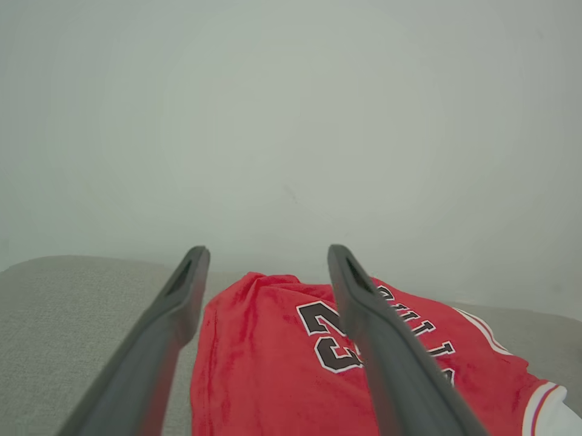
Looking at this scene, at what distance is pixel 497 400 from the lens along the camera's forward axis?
317 mm

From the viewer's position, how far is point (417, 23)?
60.7 cm

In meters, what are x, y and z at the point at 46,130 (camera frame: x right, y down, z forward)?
(-0.491, -0.179, 0.550)

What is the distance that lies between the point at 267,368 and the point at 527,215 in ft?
2.798

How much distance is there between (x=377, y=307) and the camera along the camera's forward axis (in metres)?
0.078

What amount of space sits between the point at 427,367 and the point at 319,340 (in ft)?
0.916

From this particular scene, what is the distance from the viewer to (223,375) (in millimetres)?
265

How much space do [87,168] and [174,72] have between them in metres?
0.272

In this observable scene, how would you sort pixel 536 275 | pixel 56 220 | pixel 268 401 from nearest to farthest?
pixel 268 401
pixel 56 220
pixel 536 275

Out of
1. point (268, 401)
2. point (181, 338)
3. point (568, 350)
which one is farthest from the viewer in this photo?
point (568, 350)

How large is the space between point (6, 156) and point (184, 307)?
2.467 ft

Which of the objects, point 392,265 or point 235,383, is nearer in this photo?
point 235,383

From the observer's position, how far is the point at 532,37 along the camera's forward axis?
65.3 centimetres

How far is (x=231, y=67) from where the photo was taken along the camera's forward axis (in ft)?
1.889

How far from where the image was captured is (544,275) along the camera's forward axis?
2.977 feet

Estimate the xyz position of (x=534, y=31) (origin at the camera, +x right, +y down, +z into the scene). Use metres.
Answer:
(0.507, -0.390, 0.650)

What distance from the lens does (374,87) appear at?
25.05 inches

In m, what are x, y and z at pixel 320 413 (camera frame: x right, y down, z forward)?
(0.026, 0.167, 0.246)

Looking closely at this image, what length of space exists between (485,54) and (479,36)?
39mm

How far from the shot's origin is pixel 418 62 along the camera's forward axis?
633 mm

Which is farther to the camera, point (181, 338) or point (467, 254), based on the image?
point (467, 254)

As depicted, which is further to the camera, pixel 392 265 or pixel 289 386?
pixel 392 265

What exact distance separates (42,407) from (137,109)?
1.736 feet
